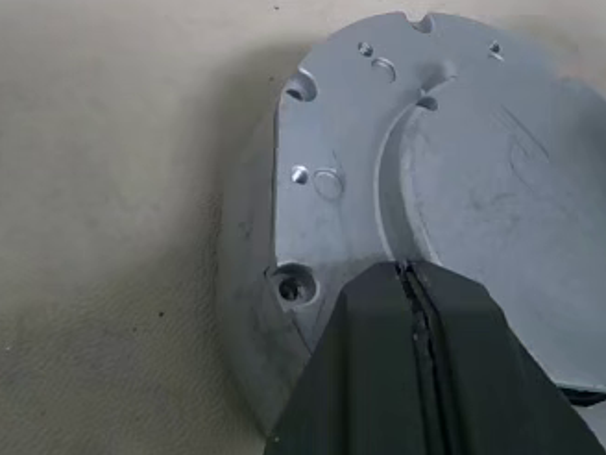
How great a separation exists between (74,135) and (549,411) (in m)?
0.093

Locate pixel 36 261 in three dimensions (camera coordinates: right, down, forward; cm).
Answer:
(-4.1, 0.5, 11.6)

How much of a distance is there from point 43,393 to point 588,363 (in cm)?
8.3

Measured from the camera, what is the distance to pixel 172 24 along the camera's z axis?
0.476 ft

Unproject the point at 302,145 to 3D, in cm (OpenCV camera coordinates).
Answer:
(0.0, -1.2, 11.1)

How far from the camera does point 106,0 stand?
141mm

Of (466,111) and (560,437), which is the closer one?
(560,437)

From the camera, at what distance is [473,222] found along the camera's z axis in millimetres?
116

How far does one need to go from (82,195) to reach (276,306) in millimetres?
43

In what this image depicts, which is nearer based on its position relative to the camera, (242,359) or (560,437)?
(560,437)

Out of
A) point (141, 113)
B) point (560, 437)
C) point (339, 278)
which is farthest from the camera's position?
point (141, 113)

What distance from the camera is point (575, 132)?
137mm

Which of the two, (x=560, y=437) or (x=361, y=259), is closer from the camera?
(x=560, y=437)

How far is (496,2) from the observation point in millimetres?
197

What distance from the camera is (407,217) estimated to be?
0.364ft

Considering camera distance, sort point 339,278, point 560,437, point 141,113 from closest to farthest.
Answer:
1. point 560,437
2. point 339,278
3. point 141,113

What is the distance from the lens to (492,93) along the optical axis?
133 mm

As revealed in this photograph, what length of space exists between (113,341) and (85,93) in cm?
4.5

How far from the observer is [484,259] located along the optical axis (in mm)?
113

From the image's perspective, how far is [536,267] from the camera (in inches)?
4.60

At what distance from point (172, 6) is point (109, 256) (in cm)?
5.6

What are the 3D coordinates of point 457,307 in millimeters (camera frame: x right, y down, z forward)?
(17, 9, 77)
